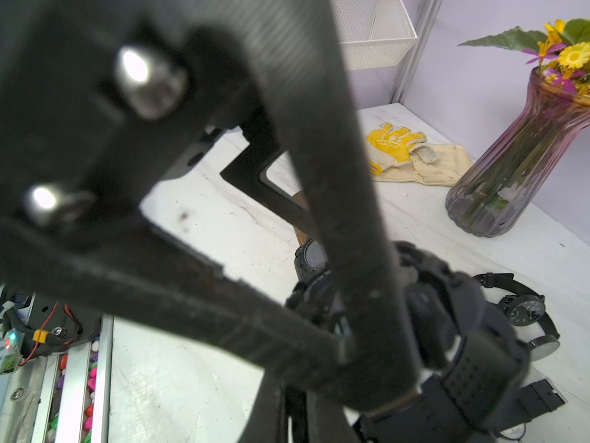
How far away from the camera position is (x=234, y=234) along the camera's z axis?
384 millimetres

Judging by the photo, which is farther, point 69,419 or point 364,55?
point 364,55

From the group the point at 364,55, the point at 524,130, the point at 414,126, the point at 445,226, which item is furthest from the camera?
the point at 414,126

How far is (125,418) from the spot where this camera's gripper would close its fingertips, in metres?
0.254

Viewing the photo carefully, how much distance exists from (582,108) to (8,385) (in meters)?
0.652

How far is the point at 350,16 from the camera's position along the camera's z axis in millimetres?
511

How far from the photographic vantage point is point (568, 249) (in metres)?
0.410

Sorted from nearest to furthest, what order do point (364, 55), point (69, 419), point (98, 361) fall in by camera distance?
point (69, 419)
point (98, 361)
point (364, 55)

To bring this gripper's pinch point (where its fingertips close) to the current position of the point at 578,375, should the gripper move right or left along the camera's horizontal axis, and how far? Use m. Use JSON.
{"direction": "right", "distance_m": 0.329}

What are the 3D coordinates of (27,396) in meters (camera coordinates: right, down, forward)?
(-0.265, 0.162, 0.247)

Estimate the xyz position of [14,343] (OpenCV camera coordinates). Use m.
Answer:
(-0.291, 0.118, 0.258)

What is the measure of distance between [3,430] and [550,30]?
0.678 metres

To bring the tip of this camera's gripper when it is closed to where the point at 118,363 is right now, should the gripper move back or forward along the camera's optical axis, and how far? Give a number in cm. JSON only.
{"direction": "forward", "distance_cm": 17.3}

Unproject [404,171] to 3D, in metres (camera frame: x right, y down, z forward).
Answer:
(0.218, -0.093, 0.493)

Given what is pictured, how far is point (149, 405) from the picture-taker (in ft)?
0.818

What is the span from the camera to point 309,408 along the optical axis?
6.7 cm

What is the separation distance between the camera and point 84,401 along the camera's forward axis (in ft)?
0.823

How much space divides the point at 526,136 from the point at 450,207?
0.465ft

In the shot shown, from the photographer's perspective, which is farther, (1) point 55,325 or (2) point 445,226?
(2) point 445,226

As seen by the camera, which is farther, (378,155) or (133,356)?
(378,155)

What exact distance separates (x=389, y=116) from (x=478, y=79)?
19.2cm

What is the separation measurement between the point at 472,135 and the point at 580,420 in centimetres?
48.4

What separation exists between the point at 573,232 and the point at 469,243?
0.209 meters

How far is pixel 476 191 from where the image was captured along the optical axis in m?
0.390

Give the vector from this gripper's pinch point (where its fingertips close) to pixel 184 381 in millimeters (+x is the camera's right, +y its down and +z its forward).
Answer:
(-117, 108, 168)

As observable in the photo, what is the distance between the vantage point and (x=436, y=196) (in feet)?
1.538

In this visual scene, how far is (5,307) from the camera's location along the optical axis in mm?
287
